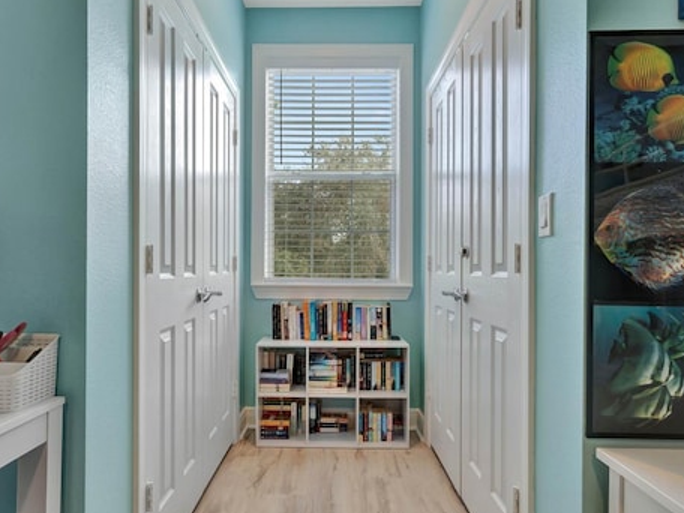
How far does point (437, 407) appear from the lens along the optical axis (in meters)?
2.74

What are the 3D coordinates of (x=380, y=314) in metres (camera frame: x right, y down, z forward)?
(0.23, 0.36, 3.10)

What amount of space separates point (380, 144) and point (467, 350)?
5.43ft

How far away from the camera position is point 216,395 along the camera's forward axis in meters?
2.45

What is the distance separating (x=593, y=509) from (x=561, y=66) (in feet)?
3.48

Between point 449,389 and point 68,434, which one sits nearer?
point 68,434

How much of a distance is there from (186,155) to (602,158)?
1.45m

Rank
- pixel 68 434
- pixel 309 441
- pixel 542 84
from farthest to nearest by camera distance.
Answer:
pixel 309 441
pixel 542 84
pixel 68 434

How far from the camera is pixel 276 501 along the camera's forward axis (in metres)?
2.17

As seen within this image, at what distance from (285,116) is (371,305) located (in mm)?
1361

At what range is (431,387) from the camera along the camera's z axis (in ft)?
9.53

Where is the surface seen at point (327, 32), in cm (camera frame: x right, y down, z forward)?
(-10, -145, 324)

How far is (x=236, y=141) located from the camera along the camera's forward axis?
294 cm

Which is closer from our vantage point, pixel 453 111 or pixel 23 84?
pixel 23 84

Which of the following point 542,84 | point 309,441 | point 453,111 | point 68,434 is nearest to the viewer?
point 68,434

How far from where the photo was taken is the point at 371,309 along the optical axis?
10.1ft

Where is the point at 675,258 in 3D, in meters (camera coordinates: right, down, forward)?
(0.68, 0.01, 1.05)

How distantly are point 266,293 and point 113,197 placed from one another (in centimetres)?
191

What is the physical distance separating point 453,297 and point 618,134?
1.29 meters

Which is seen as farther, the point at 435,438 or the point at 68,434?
the point at 435,438

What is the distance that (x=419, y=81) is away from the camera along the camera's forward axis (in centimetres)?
324

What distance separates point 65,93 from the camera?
46.2 inches

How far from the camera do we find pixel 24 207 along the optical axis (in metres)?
1.16
